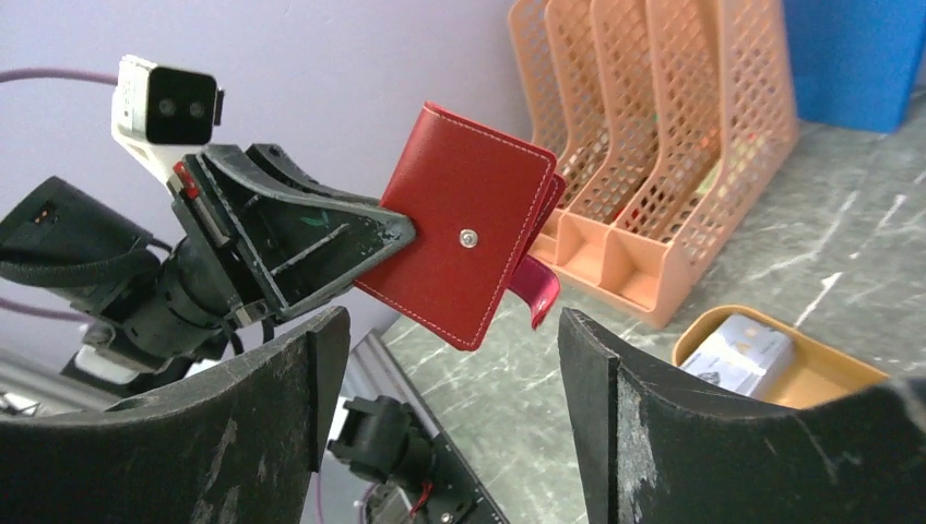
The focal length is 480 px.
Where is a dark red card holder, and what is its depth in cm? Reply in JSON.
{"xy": [477, 186], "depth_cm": 21.9}
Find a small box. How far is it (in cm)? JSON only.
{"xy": [744, 355], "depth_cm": 45.8}
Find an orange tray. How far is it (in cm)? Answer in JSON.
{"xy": [824, 376], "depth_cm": 43.6}
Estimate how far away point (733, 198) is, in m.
0.563
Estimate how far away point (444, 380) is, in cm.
70.0
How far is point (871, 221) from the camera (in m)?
0.501
